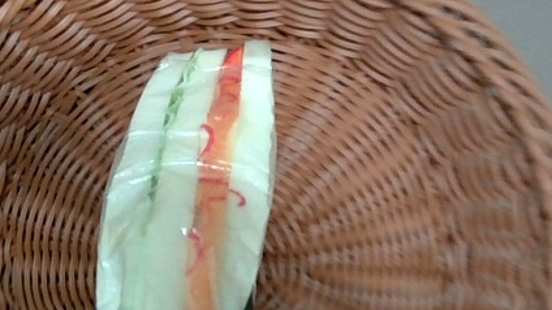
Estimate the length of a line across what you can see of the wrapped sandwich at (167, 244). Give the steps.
Real span ~ 4.7 cm
Edges: (99, 232), (259, 261)
Span in pixels = sqrt((259 - 99)**2 + (261 - 232)**2) = 163 px
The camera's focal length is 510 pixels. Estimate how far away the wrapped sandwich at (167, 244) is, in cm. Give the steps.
Distance from the camera = focal length * real span / span in pixels = 510 * 4.7 / 163 = 14.7 cm
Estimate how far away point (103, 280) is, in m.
0.141
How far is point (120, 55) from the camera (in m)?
0.241
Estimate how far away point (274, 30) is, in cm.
23.8
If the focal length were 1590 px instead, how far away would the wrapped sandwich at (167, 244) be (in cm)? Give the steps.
Distance from the camera = focal length * real span / span in pixels = 1590 * 4.7 / 163 = 45.8 cm
